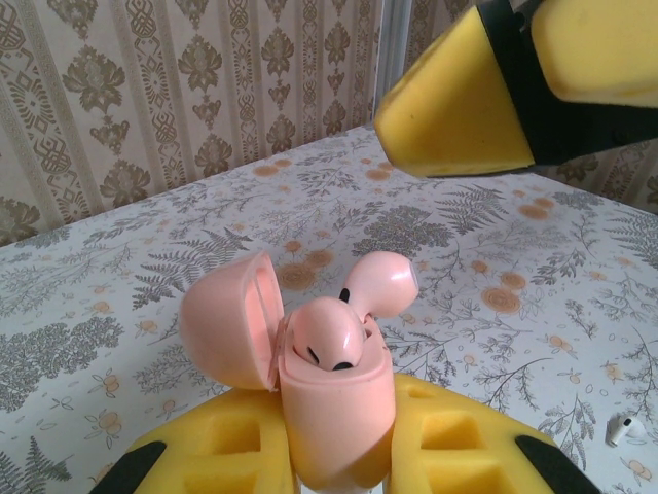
How far does the camera sit from the pink charging case at x=335, y=413?
[a] 6.2 centimeters
[b] 3.6 centimeters
Answer:
a
Is it more than 60 centimeters from the camera to the spot at x=275, y=269?
[a] No
[b] Yes
Answer:
a
Judging from the image, how far is the pink charging case at x=335, y=413 from the spot at x=102, y=27?
[a] 54.5 centimeters
[b] 29.7 centimeters
[c] 100.0 centimeters
Answer:
a
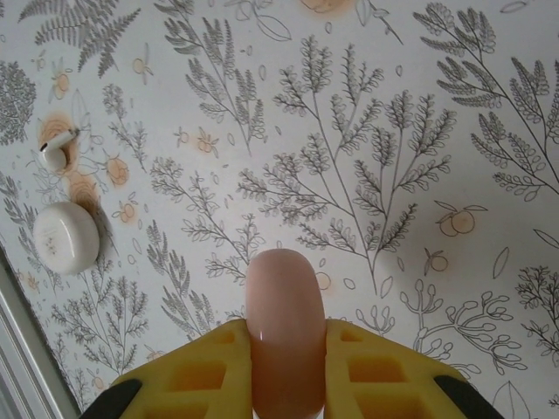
How far does the camera sit from the charging case at x=284, y=296?
[a] 16.2 centimeters
[b] 8.2 centimeters
[c] 2.1 centimeters
[d] 4.1 centimeters
Answer:
b
Is it more than 10 centimeters from the camera to the spot at x=21, y=373?
[a] Yes
[b] No
Answer:
a
Judging from the image, how far is the spot at x=337, y=138 from the charging case at x=284, y=296?
[a] 9.6 centimeters
[b] 2.2 centimeters
[c] 5.8 centimeters
[d] 3.5 centimeters
Answer:
a
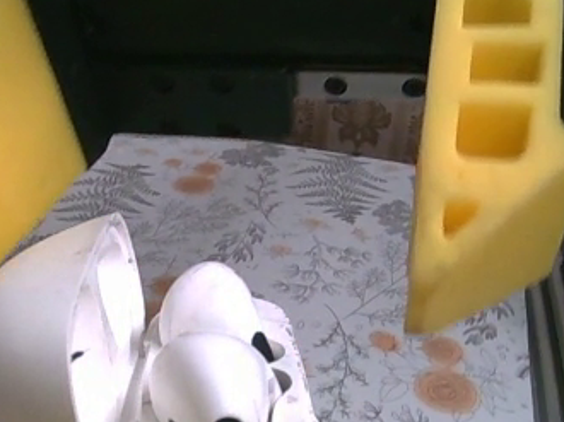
How far does the camera sit from the spot at x=315, y=41?
[a] 16.0 centimeters
[b] 4.3 centimeters
[c] 8.3 centimeters
[d] 30.7 centimeters
Answer:
a
Is it more than 120 centimeters from the camera to the spot at x=296, y=212?
[a] Yes
[b] No
Answer:
b
Judging from the image, how far is the spot at x=404, y=404 from the spot at x=200, y=200?
[a] 29.5 centimeters
[b] 57.2 centimeters
Answer:
a
